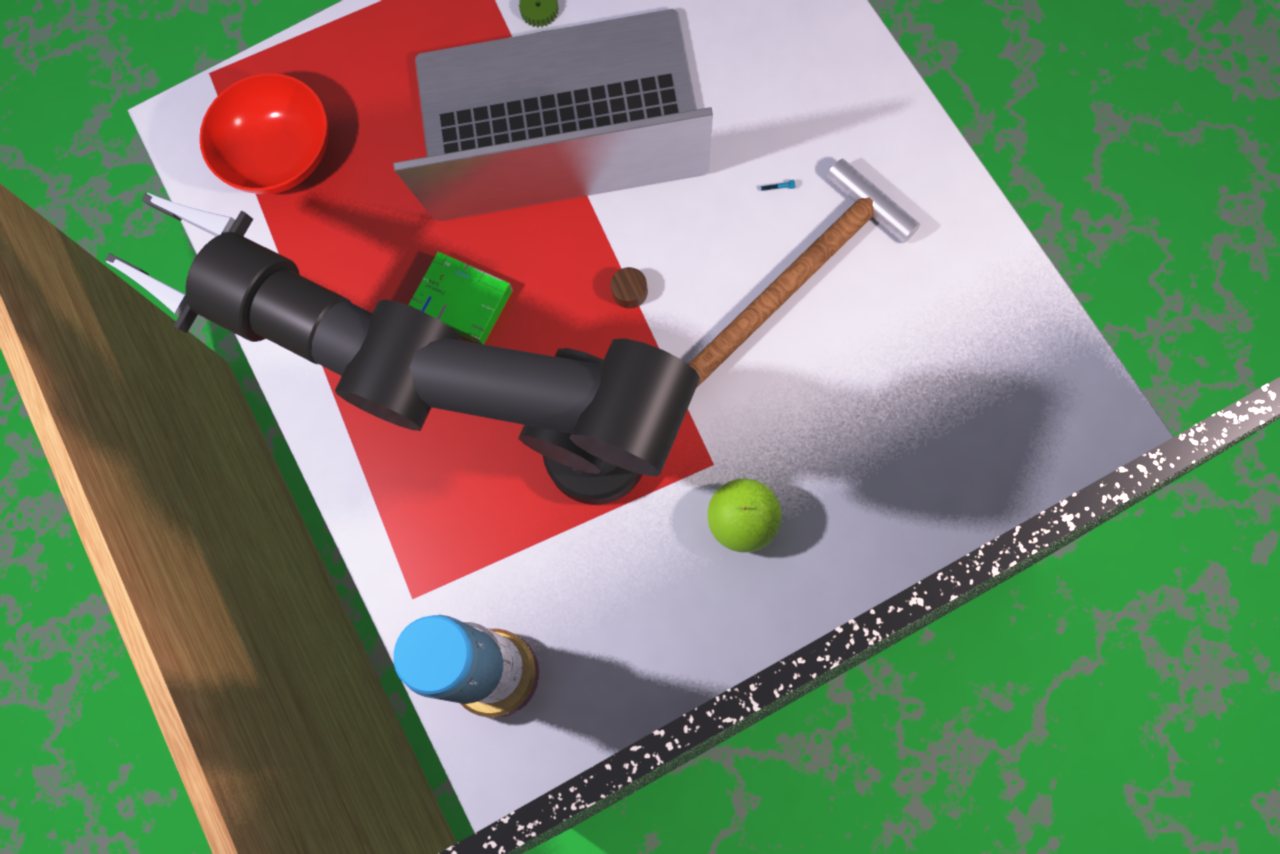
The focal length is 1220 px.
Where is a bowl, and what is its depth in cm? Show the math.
Position in the image: (264, 134)
Endpoints: (200, 133), (327, 133)
Size in pixels = 327 - 200 = 127 px
Real size: about 13.7 cm
Distance from the camera = focal length * real size / size in pixels = 1220 * 13.7 / 127 = 131.6 cm
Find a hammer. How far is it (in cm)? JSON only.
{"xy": [810, 261], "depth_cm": 127.7}
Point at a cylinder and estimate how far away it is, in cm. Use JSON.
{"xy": [629, 287], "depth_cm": 128.5}
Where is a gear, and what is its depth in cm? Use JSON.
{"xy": [538, 11], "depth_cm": 138.9}
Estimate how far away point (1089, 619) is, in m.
1.882
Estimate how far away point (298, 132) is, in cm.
137.9
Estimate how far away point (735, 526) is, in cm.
117.2
